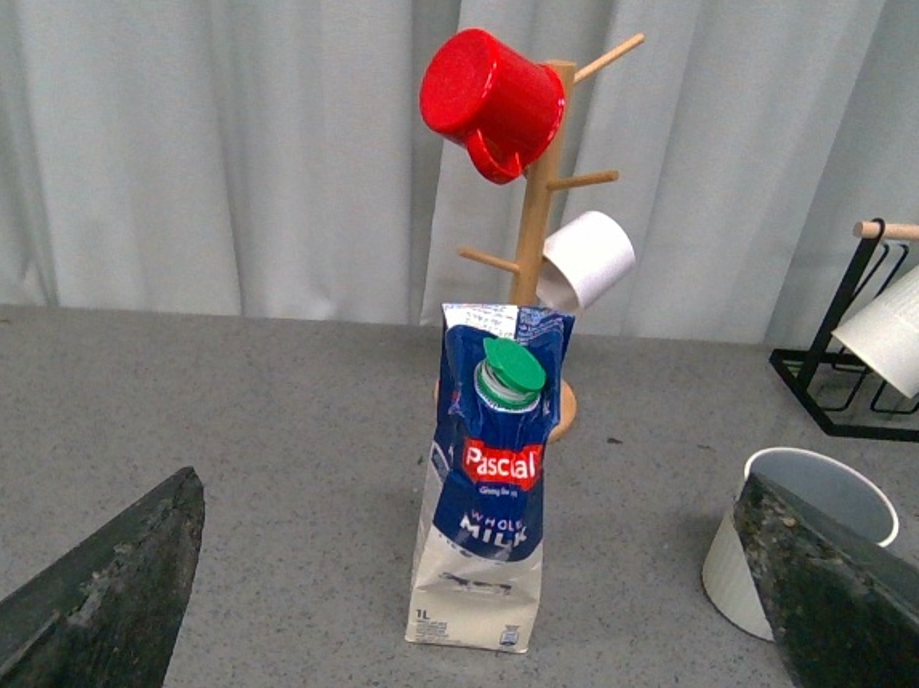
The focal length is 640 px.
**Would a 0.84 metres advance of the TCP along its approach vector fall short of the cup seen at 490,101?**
nope

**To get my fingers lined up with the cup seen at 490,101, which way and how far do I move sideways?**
0.041 metres to the right

